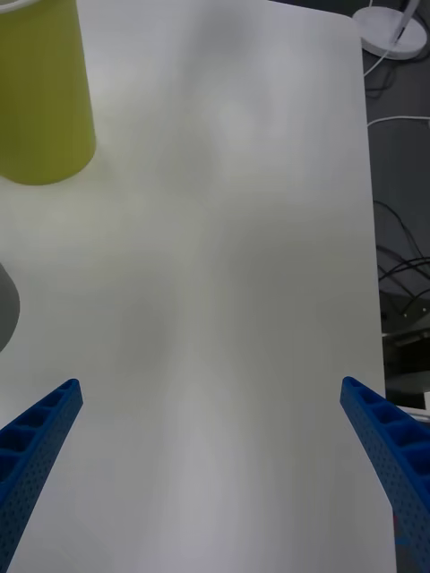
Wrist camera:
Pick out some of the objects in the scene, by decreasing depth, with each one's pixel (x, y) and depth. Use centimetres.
1. white lamp base: [377, 25], 204.3 cm
2. black cable: [390, 79], 192.0 cm
3. black cable: [409, 235], 145.8 cm
4. black cable: [388, 252], 141.5 cm
5. yellow-green cup: [47, 134], 43.1 cm

